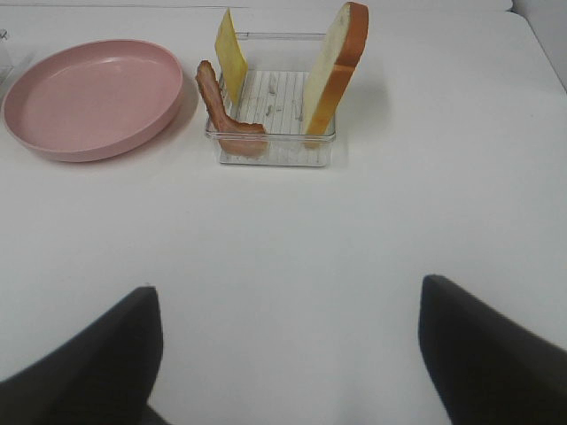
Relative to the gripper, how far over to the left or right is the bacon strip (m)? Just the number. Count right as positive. -0.029
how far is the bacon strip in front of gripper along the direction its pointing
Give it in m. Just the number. 0.342
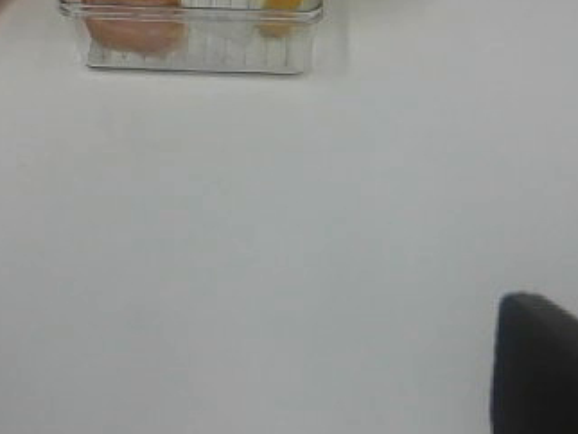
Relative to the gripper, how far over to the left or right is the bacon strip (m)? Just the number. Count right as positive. -0.031
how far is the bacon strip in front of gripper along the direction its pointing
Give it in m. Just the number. 0.342
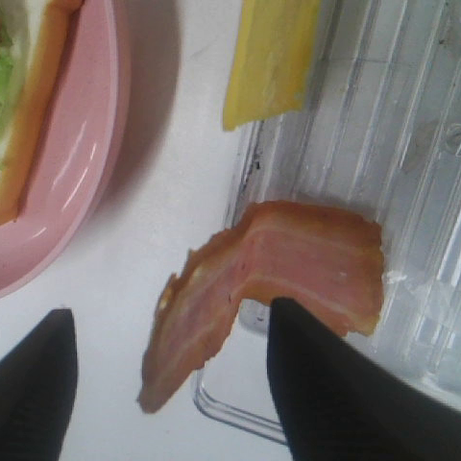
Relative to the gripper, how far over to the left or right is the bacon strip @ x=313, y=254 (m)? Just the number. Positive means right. 0.055
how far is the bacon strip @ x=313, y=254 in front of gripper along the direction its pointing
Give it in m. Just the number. 0.054
